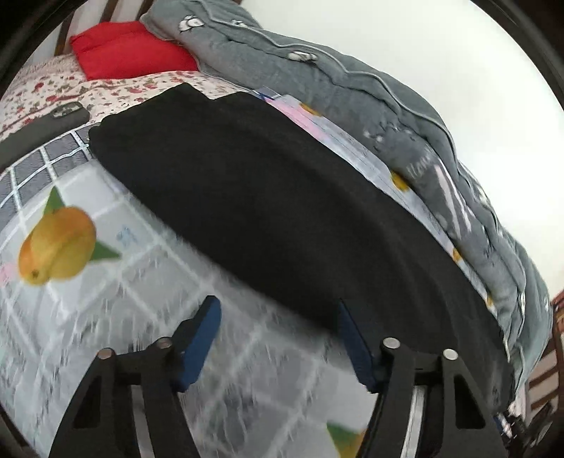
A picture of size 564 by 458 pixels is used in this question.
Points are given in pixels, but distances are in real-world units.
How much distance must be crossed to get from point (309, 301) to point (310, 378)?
0.145 feet

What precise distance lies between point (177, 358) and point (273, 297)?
6.5 cm

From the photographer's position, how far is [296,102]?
14.77 inches

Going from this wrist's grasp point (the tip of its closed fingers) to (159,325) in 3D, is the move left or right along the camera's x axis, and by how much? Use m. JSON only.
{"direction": "left", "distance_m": 0.052}

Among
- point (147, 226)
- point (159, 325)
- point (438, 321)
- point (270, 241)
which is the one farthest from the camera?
point (438, 321)

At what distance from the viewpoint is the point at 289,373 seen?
0.308 feet

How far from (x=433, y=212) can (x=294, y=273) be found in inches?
17.38

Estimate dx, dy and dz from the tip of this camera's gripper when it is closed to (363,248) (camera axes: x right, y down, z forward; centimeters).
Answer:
(6.7, -3.1, 3.3)

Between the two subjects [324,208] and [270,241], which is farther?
[324,208]

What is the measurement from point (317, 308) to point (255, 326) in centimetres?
3.9

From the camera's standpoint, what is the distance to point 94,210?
9.3cm

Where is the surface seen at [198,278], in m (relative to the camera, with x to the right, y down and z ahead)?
(-0.041, 0.017, 0.104)

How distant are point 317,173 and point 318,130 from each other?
21.7 centimetres

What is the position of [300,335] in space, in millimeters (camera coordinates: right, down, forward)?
(12, 49, 109)

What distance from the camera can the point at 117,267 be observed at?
83 millimetres

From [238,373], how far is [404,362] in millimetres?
70

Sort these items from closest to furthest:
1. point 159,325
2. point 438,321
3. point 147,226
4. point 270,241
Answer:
point 159,325
point 147,226
point 270,241
point 438,321

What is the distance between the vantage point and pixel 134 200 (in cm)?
11.2

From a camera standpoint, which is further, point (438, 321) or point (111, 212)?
point (438, 321)

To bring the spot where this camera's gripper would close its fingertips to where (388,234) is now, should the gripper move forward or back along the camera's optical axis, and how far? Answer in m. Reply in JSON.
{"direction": "forward", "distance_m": 0.059}

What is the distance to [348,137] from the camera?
0.398 m

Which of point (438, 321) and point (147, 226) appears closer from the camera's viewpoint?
point (147, 226)

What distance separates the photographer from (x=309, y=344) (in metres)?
0.107

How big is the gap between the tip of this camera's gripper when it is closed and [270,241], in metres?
0.036

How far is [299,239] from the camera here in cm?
14.1

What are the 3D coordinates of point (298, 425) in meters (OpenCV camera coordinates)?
(0.009, 0.086, 0.076)

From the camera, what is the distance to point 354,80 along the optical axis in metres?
0.374
